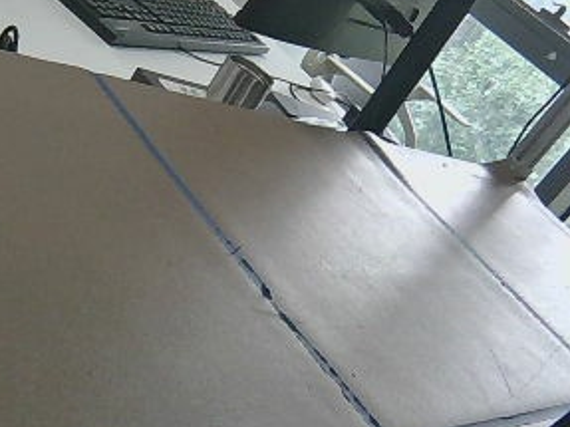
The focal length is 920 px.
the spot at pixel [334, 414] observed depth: 22 inches
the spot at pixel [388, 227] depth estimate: 35 inches
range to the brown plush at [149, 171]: brown plush not visible
